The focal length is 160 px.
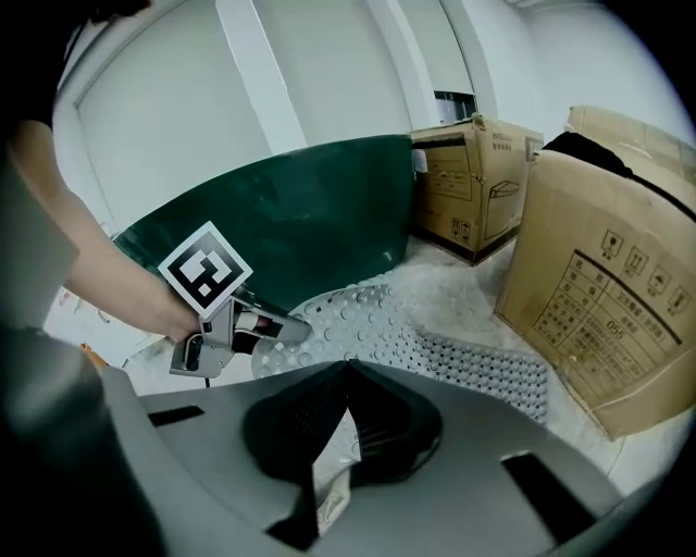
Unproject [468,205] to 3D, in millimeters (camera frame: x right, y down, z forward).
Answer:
(420, -265, 482)

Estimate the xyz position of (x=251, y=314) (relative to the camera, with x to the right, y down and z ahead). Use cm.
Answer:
(-10.6, 3.8, 16.2)

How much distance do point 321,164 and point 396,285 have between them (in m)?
0.499

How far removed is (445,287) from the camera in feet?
1.849

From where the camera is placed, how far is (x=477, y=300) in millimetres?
476

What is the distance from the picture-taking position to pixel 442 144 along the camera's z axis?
0.423 meters

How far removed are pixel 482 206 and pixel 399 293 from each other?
429 millimetres

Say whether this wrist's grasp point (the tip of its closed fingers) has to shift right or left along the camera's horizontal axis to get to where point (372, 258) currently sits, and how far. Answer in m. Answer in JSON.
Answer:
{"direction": "right", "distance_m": 0.094}

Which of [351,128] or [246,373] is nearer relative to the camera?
[246,373]

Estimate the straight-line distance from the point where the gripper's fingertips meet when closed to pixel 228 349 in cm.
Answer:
13.5

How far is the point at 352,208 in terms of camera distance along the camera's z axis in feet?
1.525

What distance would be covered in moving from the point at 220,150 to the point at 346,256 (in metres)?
1.068

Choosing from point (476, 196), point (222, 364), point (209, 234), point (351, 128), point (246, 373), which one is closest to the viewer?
point (209, 234)

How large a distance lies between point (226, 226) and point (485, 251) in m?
0.905

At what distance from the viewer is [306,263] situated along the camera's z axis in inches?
19.96

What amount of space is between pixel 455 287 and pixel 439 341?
234 millimetres

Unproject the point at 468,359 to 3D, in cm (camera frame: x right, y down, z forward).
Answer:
(31.0, 20.9, 35.3)

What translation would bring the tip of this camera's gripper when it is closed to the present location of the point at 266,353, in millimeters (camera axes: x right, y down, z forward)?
(-105, 46, 92)

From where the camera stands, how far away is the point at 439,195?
1.907 ft

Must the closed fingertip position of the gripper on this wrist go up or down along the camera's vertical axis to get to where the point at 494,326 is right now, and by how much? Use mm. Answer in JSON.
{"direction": "down", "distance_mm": 89}

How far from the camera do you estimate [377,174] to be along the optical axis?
431mm

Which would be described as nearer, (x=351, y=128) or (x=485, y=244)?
(x=485, y=244)

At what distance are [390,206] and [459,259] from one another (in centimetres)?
40.3

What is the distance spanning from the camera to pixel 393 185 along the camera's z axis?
47.7 cm

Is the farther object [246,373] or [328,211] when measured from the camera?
[246,373]

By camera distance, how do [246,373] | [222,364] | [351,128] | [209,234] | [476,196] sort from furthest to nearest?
1. [351,128]
2. [246,373]
3. [476,196]
4. [222,364]
5. [209,234]

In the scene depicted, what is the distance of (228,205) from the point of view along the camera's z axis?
0.314 m
